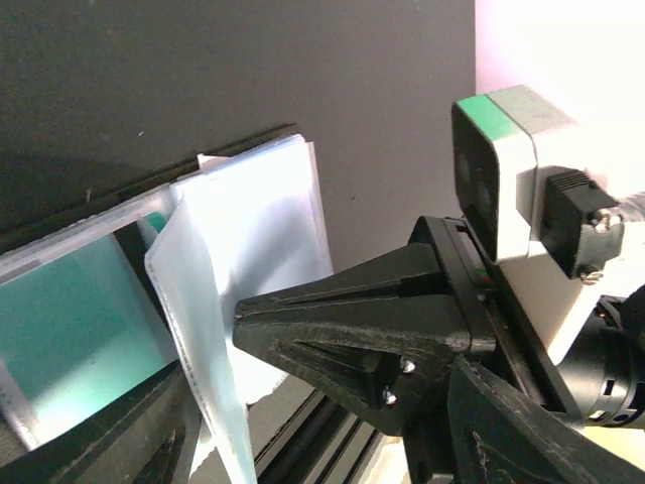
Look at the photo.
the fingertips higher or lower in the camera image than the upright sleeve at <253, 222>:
Lower.
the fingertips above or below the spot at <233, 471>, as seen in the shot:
Above.
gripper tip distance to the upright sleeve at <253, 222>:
7.8 cm.
